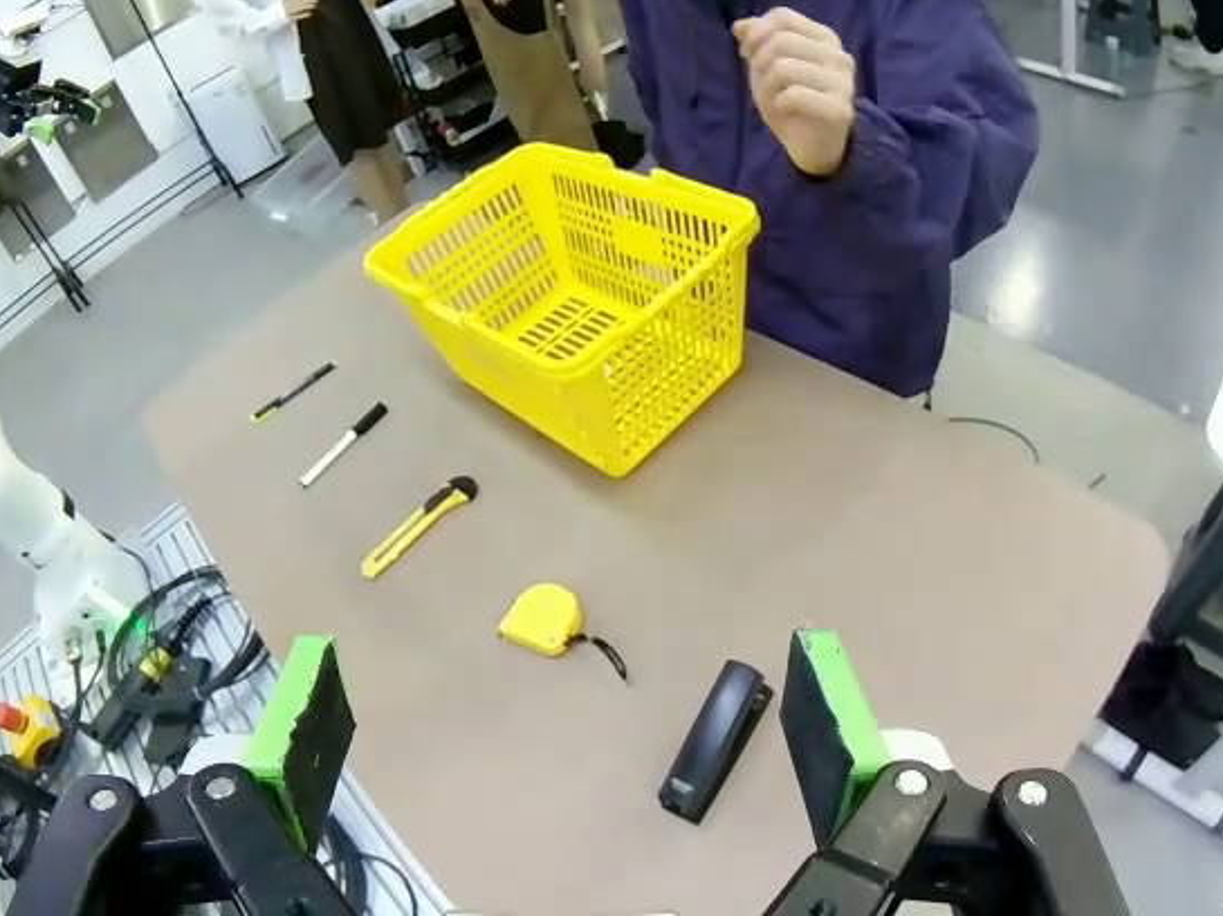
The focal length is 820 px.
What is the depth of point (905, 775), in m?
0.089
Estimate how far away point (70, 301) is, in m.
3.910
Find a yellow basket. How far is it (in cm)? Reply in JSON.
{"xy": [571, 292], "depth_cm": 99.4}
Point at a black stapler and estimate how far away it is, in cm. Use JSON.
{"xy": [714, 742], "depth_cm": 52.3}
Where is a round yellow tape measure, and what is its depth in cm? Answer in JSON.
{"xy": [546, 620], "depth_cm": 66.4}
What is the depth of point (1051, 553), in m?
0.578
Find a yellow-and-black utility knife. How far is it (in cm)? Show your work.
Position in the image: (420, 526)
Edge pixels: (362, 569), (472, 481)
Apparent size = √((472 - 362)² + (569 - 481)²) = 141 px
True size ≈ 14.2 cm
Depth = focal length × true size / apparent size = 820 × 14.2 / 141 = 82.6 cm
